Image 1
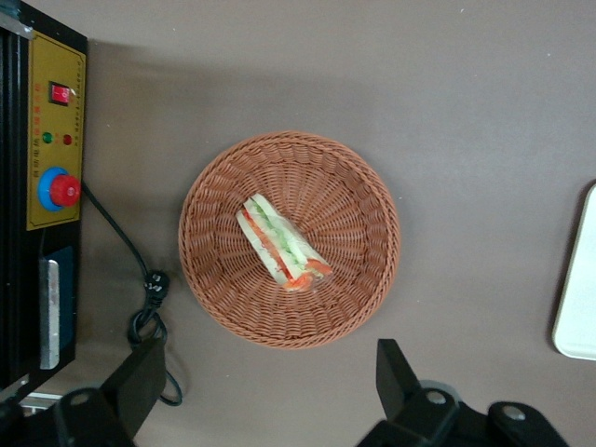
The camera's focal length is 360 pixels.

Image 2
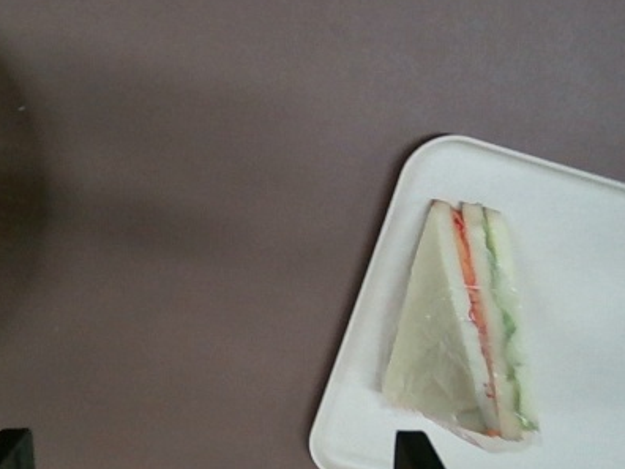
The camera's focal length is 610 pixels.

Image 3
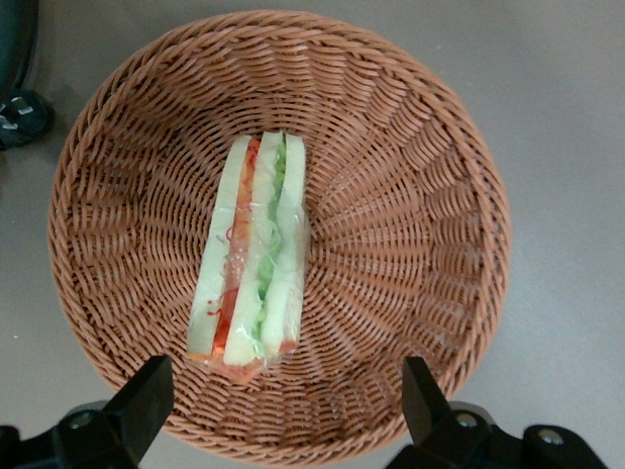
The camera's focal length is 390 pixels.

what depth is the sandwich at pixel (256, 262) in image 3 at 19.9 centimetres
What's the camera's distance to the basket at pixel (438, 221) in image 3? 26.6 centimetres
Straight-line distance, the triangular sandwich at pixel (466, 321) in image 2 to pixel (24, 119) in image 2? 30.6 centimetres
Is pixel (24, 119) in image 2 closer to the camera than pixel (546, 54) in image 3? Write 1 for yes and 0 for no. 0
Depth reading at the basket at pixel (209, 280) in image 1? 50.9 centimetres
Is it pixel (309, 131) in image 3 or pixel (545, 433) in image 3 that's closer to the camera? pixel (545, 433) in image 3
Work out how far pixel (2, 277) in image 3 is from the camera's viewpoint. 32.9 centimetres
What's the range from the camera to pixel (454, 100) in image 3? 21.8 centimetres
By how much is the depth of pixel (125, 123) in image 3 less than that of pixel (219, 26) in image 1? 23.6 centimetres
